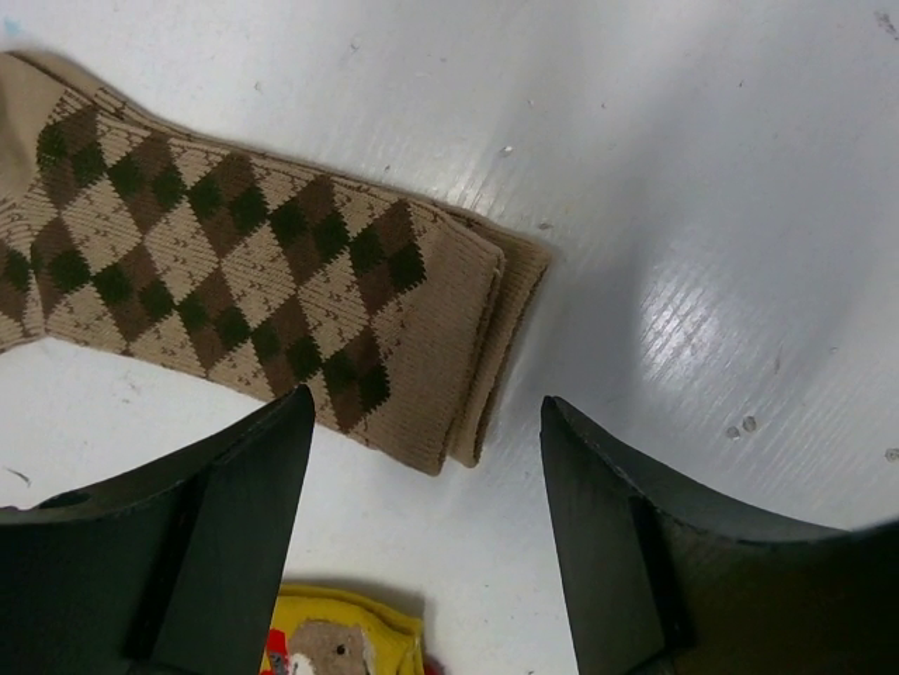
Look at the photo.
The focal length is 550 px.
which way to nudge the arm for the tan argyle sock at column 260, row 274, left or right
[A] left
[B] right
A
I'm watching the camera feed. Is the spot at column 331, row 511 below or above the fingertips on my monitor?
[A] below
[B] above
A
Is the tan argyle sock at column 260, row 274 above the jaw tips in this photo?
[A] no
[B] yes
B
